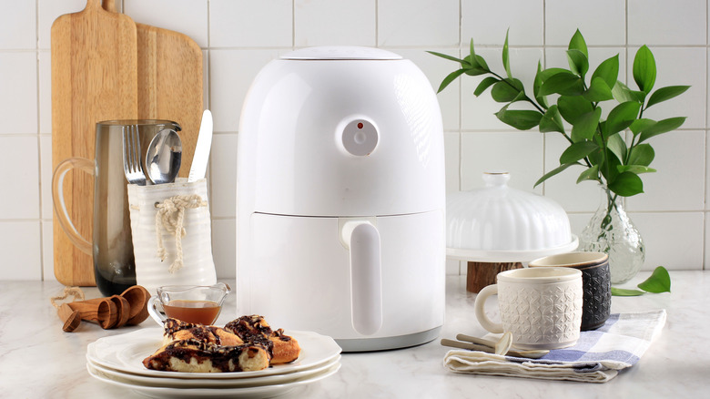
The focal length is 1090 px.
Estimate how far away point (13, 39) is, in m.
1.47
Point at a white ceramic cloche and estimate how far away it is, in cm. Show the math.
Position in the image: (504, 223)
Edge pixels: (446, 219), (576, 237)
Size in pixels = √((576 - 446)² + (237 - 219)²) = 131 px
Real size ≈ 15.6 cm
Depth = focal length × real size / size in pixels = 1090 × 15.6 / 131 = 129.8 cm
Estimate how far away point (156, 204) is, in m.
1.23
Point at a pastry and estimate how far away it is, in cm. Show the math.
Position in the image: (207, 357)
Edge pixels: (143, 360), (268, 357)
Size in pixels = √((268 - 143)² + (360 - 357)²) = 125 px
Real size ≈ 10.7 cm
Depth = focal length × real size / size in pixels = 1090 × 10.7 / 125 = 93.3 cm
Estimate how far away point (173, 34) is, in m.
1.44
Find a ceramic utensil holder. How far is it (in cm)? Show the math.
Position in the image: (171, 234)
Edge pixels: (165, 184), (178, 284)
Size in pixels = √((178 - 165)² + (284 - 184)²) = 101 px
Real size ≈ 11.5 cm
Depth = focal length × real size / size in pixels = 1090 × 11.5 / 101 = 124.1 cm
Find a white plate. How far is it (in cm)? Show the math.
Position in the image: (152, 340)
Edge pixels: (86, 354), (336, 356)
Size in pixels = √((336 - 86)² + (356 - 354)²) = 250 px
Real size ≈ 22.6 cm
Depth = focal length × real size / size in pixels = 1090 × 22.6 / 250 = 98.5 cm
